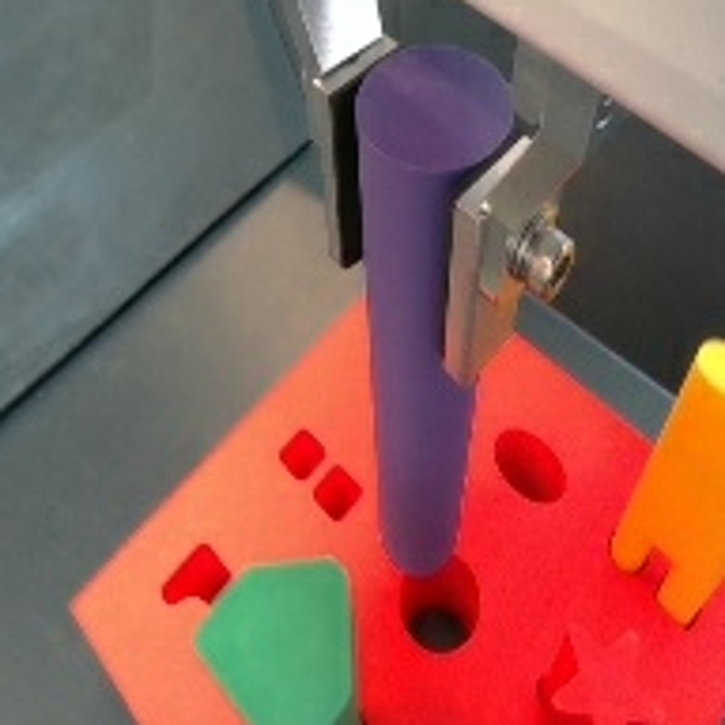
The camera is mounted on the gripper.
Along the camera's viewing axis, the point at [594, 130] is 10.0 cm out.
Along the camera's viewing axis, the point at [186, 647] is 25.1 cm out.
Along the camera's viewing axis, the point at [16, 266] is 38.9 cm out.
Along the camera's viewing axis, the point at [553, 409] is 29.8 cm out.
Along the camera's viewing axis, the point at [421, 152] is 11.8 cm out.
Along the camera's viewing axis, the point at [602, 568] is 25.6 cm out.
